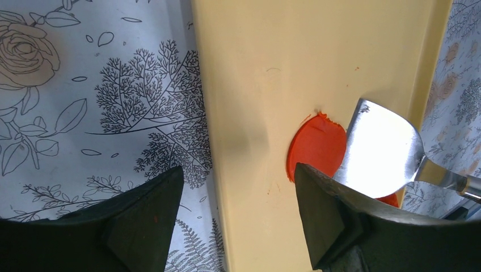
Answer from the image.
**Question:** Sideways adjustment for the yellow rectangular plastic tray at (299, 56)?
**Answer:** right: 4.1 centimetres

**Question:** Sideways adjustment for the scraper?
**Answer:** right: 13.2 centimetres

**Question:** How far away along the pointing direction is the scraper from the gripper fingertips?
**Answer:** 4.2 centimetres

